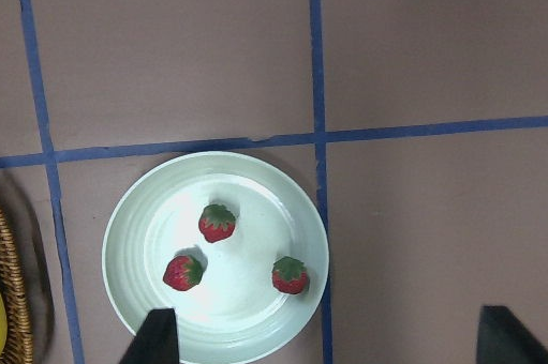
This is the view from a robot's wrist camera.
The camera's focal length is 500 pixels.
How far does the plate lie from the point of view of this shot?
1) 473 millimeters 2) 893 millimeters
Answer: 1
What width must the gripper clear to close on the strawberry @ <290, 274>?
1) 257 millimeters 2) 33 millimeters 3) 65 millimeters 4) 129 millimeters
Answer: 2
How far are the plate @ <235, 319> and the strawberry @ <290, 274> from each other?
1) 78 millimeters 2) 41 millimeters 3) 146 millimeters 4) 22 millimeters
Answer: 1
